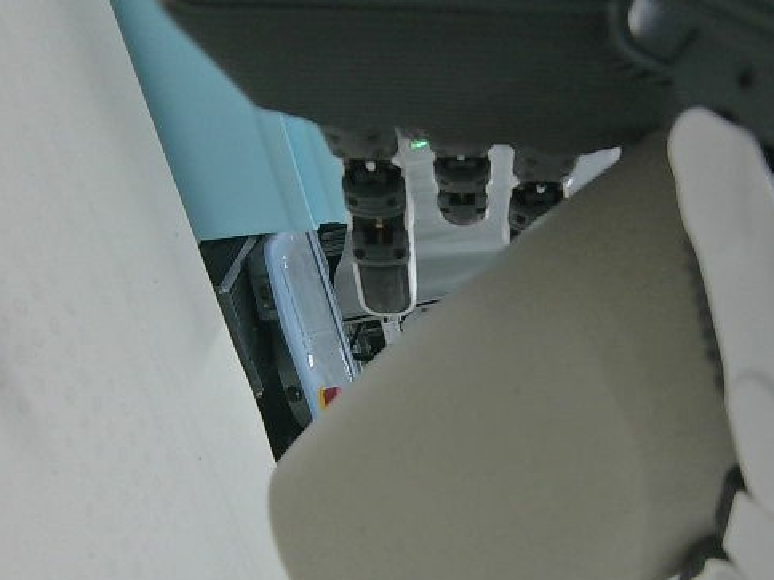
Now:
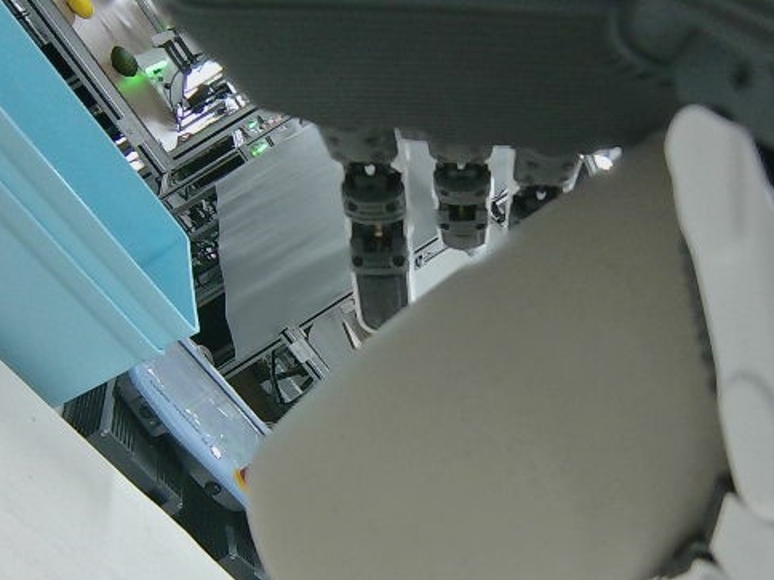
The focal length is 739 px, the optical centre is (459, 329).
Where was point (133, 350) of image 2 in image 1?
[291, 213]
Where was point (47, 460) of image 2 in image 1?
[173, 277]
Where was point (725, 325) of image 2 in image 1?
moved
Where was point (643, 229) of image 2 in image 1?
moved
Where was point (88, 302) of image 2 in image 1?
[271, 147]
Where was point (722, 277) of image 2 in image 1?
moved
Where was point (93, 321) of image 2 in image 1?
[267, 168]
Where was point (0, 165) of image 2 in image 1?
out of view
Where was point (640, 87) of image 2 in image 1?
on the gripper
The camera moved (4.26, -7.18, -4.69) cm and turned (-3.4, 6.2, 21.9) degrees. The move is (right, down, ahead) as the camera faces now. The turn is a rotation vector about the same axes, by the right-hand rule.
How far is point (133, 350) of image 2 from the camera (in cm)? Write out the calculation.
Same point in image 1: (291, 213)
Lens distortion: small
With the camera's turn undone = (291, 213) rotated by (3.4, -6.2, -21.9) degrees = (163, 254)
Parallax in y = 254 − 350 = -96 px
Pixels from centre = 254 − 329 = -75 px
Depth = (focal length × move down − pixels from centre × move ahead) / parallax = (739 × (-7.18) − (-75) × (-4.69)) / (-96) = (-5306.02 − 351.75) / (-96) = -5657.77 / (-96) = 58.9 cm
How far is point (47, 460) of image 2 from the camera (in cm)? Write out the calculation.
Same point in image 1: (173, 277)
Lens distortion: small
With the camera's turn undone = (173, 277) rotated by (3.4, -6.2, -21.9) degrees = (71, 362)
Parallax in y = 362 − 460 = -98 px
Pixels from centre = 362 − 329 = 33 px
Depth = (focal length × move down − pixels from centre × move ahead) / parallax = (739 × (-7.18) − 33 × (-4.69)) / (-98) = (-5306.02 − (-154.77)) / (-98) = -5151.25 / (-98) = 52.6 cm
